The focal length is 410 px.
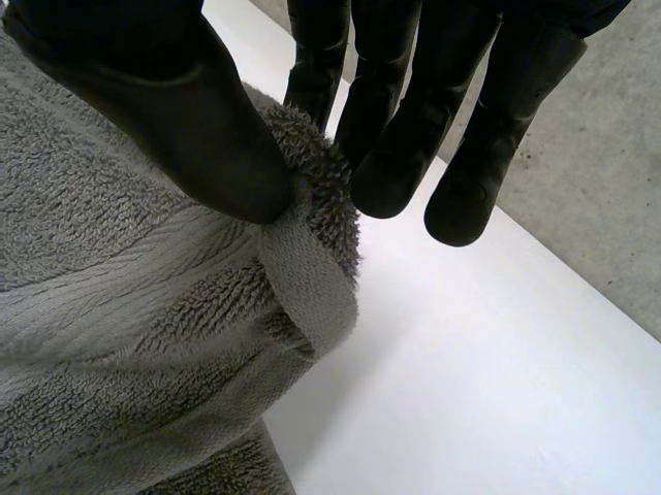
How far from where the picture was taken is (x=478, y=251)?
18.61 inches

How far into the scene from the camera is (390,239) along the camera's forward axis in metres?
0.41

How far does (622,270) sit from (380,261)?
35.6cm

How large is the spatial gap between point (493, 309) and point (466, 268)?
0.05m

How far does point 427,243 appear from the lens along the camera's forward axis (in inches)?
17.14

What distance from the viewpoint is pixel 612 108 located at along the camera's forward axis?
0.48m

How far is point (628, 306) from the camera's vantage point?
522 millimetres

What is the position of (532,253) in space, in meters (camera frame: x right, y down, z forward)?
(0.267, 0.012, 0.526)

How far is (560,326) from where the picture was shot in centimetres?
43.1

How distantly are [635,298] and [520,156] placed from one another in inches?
9.22

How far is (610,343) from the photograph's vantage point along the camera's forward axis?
44.8cm

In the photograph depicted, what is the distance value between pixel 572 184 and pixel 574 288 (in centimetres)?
13.5

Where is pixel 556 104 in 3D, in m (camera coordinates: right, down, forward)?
(0.291, -0.177, 0.512)

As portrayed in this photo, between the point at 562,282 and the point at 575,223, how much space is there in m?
0.09

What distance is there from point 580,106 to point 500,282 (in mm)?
250

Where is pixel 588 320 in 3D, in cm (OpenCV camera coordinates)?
(30.1, 8.8, 46.5)

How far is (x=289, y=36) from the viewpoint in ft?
2.30

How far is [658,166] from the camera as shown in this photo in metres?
0.47
